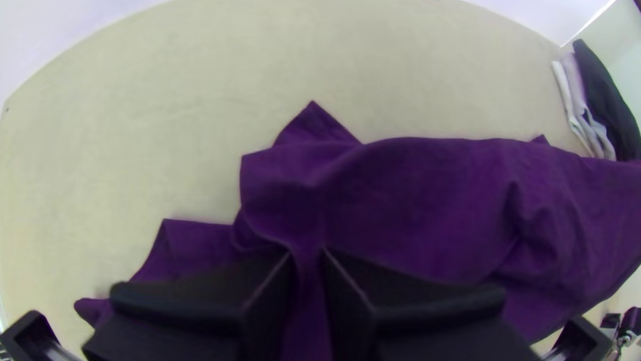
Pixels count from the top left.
- i need the depth for pixel (x=466, y=44)
(in cm) Answer in JSON.
- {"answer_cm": 21.9}
- Let me know the depth of pixel (x=191, y=265). (in cm) Answer in JSON.
- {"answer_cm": 12.0}
- If you stretched a string from pixel (x=343, y=108) straight to pixel (x=182, y=164), how long would it be (cm)? Answer in JSON.
- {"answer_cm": 11.3}
- depth of pixel (x=141, y=151)
(in cm) Answer in JSON.
- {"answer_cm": 13.7}
- How far is pixel (x=343, y=108) from where the picture was taken (cm)? Answer in JSON.
- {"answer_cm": 16.8}
- Measure pixel (x=191, y=265) to pixel (x=141, y=151), straight line. (in cm) Answer in JSON.
- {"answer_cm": 8.5}
- Would you say pixel (x=182, y=164) sits under 20 cm away from the camera? Answer in JSON.
- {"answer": true}
- How far would I have to move to get from pixel (x=218, y=64) to pixel (x=466, y=44) in a straight line (cm)? Answer in JSON.
- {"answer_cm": 25.7}
